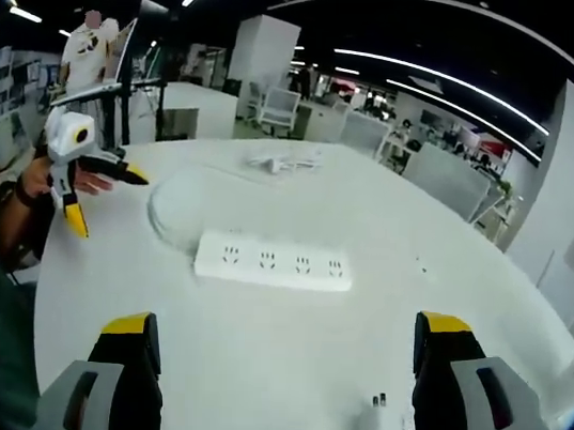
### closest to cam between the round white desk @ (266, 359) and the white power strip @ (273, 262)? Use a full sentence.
In the comparison between the round white desk @ (266, 359) and the white power strip @ (273, 262), the closer to the camera is the round white desk.

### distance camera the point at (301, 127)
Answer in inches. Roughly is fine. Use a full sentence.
The point at (301, 127) appears at a camera distance of 120 inches.

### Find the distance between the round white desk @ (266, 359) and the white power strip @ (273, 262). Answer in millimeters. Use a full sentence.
The white power strip @ (273, 262) lies at a distance from the round white desk @ (266, 359) of about 118 millimeters.

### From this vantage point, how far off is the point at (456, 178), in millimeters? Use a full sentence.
The point at (456, 178) lies at roughly 872 millimeters from the camera.

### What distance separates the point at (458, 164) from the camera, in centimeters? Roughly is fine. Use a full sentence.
The camera sees the point at (458, 164) at a depth of 87 centimeters.

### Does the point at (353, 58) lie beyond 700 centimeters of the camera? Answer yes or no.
No

